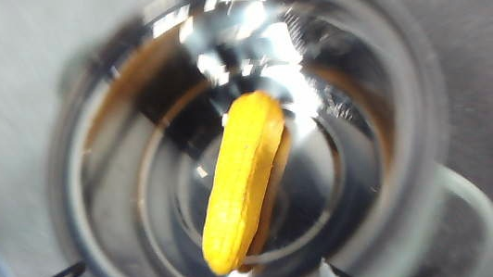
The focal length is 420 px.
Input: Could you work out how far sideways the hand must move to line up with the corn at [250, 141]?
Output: Right by 0.032 metres.
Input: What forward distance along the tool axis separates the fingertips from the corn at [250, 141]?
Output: 0.159 metres.
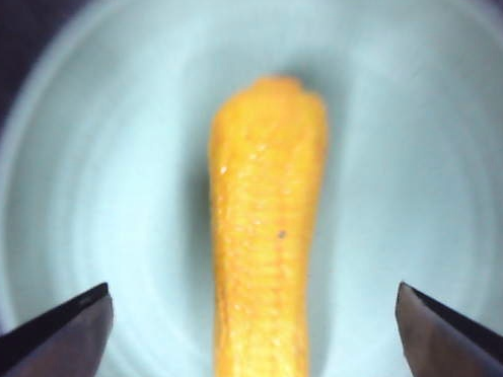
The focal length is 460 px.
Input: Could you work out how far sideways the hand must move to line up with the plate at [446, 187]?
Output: Right by 0.073 metres.
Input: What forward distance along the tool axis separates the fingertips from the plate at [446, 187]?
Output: 0.050 metres.
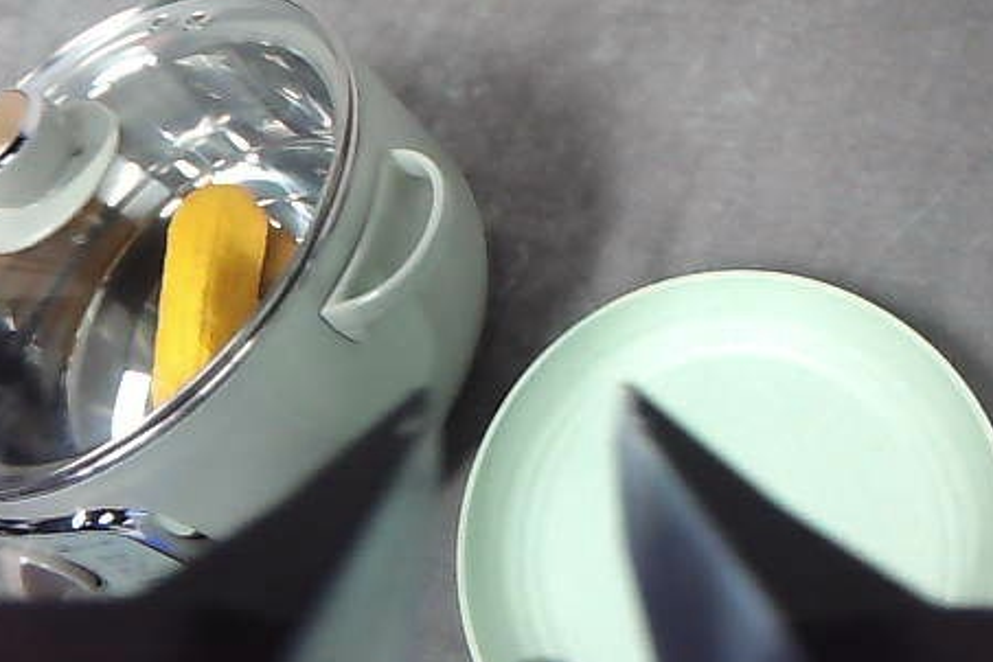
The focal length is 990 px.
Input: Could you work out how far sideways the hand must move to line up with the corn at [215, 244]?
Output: Left by 0.141 metres.
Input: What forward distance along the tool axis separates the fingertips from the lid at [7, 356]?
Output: 0.280 metres.
